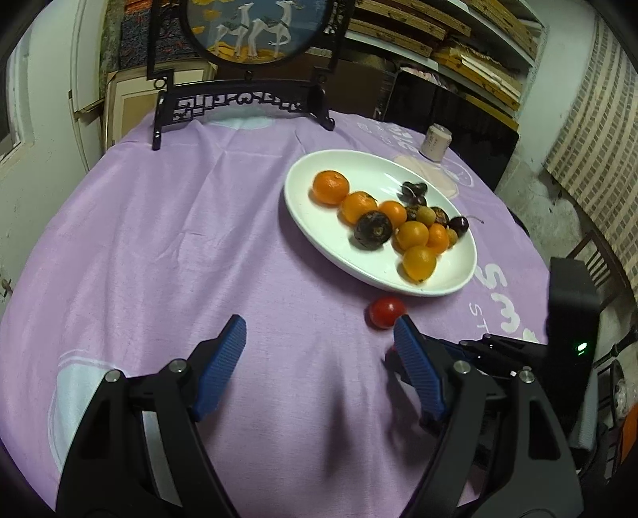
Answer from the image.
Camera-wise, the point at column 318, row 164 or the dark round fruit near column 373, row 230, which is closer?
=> The dark round fruit near column 373, row 230
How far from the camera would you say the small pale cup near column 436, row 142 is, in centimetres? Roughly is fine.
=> Roughly 51 cm
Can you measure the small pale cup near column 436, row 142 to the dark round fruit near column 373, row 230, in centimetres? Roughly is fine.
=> Roughly 43 cm
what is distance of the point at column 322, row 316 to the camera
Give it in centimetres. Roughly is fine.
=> Roughly 20 cm
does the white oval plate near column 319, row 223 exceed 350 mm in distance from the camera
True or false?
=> False
